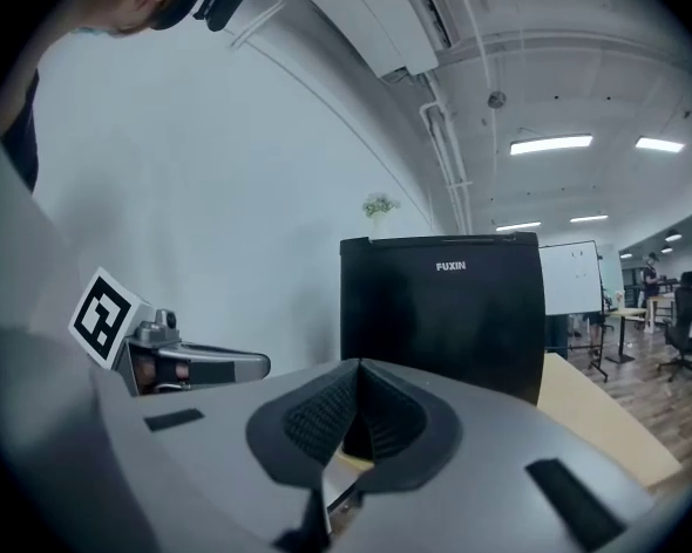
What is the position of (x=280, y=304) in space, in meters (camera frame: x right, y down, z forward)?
(-0.202, 0.085, 0.532)

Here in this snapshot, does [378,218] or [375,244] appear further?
[378,218]

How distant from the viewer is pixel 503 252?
25.1 centimetres

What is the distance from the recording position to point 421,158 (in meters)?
2.435

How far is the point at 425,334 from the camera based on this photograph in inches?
11.07

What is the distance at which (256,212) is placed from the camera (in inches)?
19.32

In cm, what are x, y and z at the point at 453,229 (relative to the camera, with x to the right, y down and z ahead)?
(261.9, -117.1, 380.8)

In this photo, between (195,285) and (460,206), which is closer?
(195,285)

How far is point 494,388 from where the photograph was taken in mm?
227

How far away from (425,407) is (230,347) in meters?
0.493

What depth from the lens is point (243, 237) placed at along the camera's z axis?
0.458m

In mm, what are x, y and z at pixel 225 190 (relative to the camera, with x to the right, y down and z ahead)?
(-339, -237, 419)

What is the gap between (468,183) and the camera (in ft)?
6.823

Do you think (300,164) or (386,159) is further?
(386,159)

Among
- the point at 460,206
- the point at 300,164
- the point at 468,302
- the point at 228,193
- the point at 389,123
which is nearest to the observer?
the point at 468,302

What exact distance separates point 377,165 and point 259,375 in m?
1.405

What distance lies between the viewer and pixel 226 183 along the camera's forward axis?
420 mm

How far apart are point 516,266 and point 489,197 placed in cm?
490.0

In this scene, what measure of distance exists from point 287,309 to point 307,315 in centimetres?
8.3

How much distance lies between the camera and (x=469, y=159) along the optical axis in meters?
2.445

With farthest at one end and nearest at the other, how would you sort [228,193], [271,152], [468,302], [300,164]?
[300,164], [271,152], [228,193], [468,302]

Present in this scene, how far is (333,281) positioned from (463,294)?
51.9cm

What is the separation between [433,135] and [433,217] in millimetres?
1416
